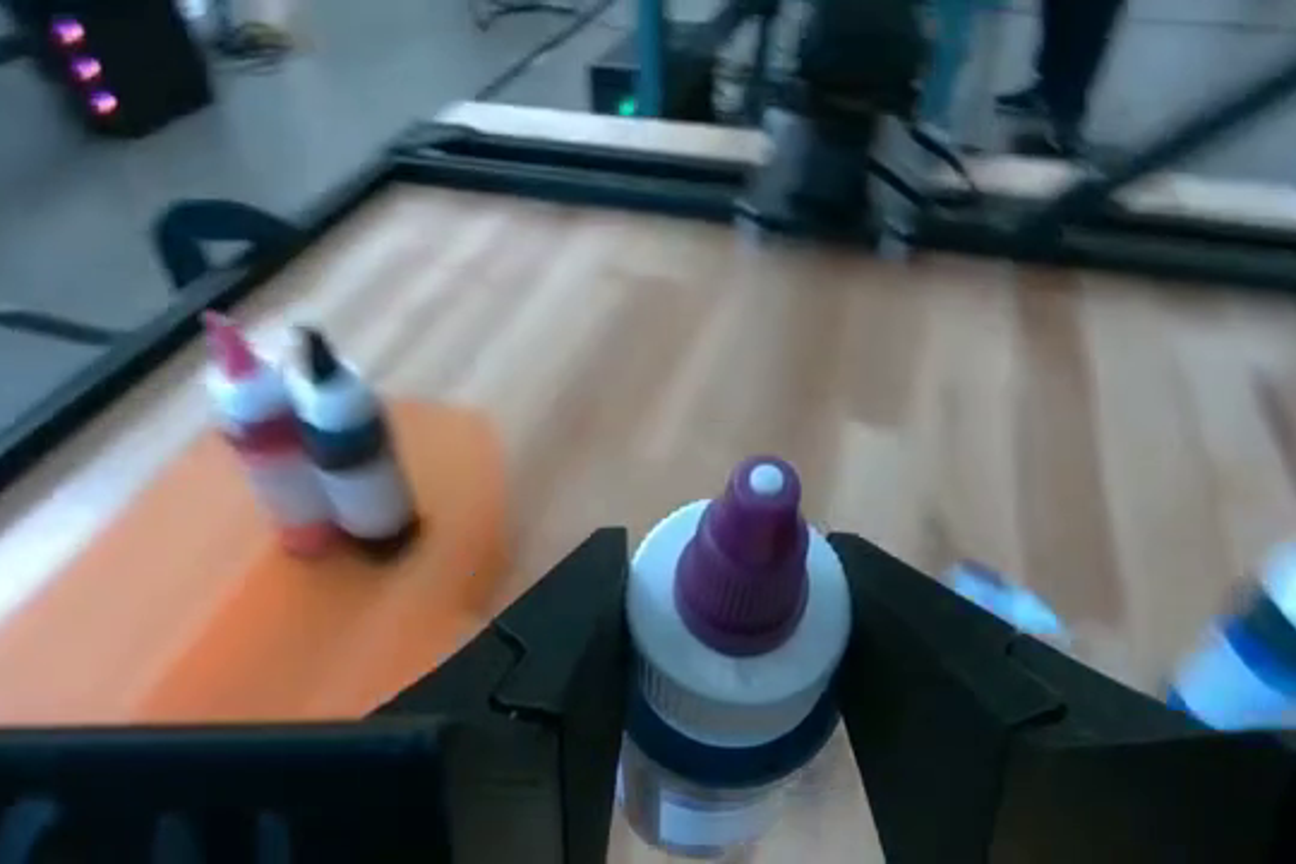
Distance of the black-tipped bottle seen at (x=349, y=445) from the lens (cm)? Answer in a sentence.
The estimated depth of the black-tipped bottle seen at (x=349, y=445) from the camera is 30.9 cm.

I'm curious how wide the red-tipped bottle seen at (x=260, y=423) is. Measure in cm. Answer in a sentence.
A gripper closing on the red-tipped bottle seen at (x=260, y=423) needs an opening of about 2.7 cm.

Hey, how wide's the black-tipped bottle seen at (x=349, y=445) (cm)? Answer in a sentence.
The black-tipped bottle seen at (x=349, y=445) measures 3.2 cm across.

How far away from the viewer does the red-tipped bottle seen at (x=260, y=423) sit (cm)? Answer in a sentence.
In this image, the depth of the red-tipped bottle seen at (x=260, y=423) is roughly 30.8 cm.

What's the range from the camera to the orange tray seen at (x=190, y=627) (cm)? Answer in a sentence.
The scene depth at the orange tray seen at (x=190, y=627) is 33.4 cm.

